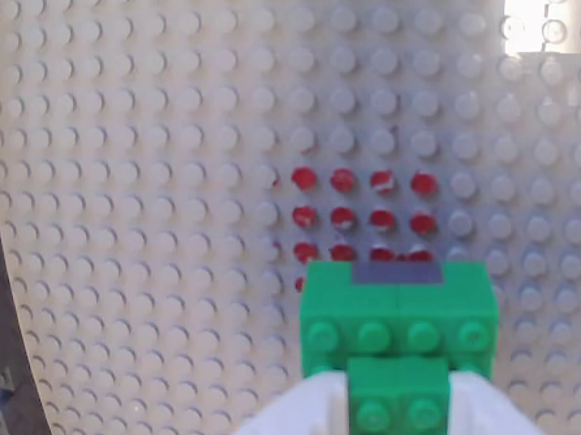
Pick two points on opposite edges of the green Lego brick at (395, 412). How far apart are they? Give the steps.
True size ≈ 1.6 cm
Edge pixels: (349, 412), (447, 412)
Size in pixels = 447 - 349 = 98 px
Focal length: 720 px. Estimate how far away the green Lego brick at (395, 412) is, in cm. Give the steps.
Distance from the camera = focal length × true size / size in pixels = 720 × 1.6 / 98 = 11.8 cm
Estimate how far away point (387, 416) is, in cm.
11.2
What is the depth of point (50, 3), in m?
0.14
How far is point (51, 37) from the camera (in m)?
0.14
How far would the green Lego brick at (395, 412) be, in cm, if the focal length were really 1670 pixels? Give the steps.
Distance from the camera = focal length × true size / size in pixels = 1670 × 1.6 / 98 = 27.3 cm
